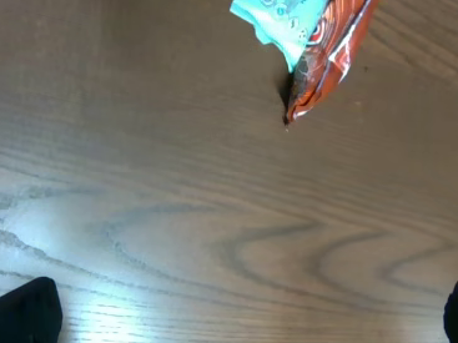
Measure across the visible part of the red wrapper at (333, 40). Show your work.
True size ~ 4.2 cm
Endpoints: (315, 31), (355, 51)
Size in pixels = sqrt((355 - 315)**2 + (51 - 31)**2) = 45 px
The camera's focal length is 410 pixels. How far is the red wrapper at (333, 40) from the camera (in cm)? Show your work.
Depth = focal length * true size / size in pixels = 410 * 4.2 / 45 = 38.3 cm
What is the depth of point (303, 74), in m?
0.358
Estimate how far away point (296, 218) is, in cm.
40.7
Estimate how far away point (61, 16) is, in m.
0.311
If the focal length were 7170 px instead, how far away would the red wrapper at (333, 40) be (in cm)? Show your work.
Depth = focal length * true size / size in pixels = 7170 * 4.2 / 45 = 669.2 cm
